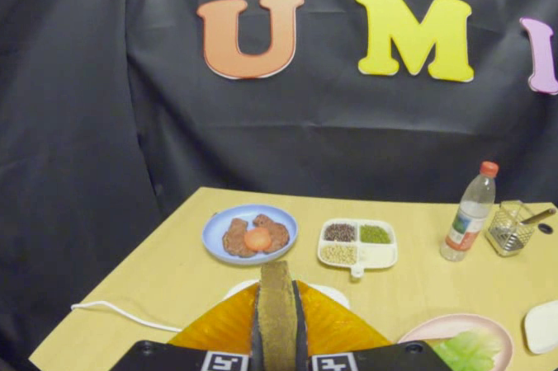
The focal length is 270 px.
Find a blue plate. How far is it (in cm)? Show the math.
Position in the image: (246, 213)
Opposite edges: (202, 234), (297, 234)
Apparent span = 297 − 202 = 95 px
Physical span ≈ 20.6 cm
Distance = focal length × physical span ÷ apparent span = 270 × 20.6 ÷ 95 = 58.5 cm
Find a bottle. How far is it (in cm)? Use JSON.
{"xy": [477, 200], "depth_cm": 39.2}
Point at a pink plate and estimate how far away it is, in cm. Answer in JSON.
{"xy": [441, 328], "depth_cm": 27.7}
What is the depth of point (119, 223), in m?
0.72
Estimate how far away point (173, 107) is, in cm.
76.0
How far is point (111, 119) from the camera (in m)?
0.66
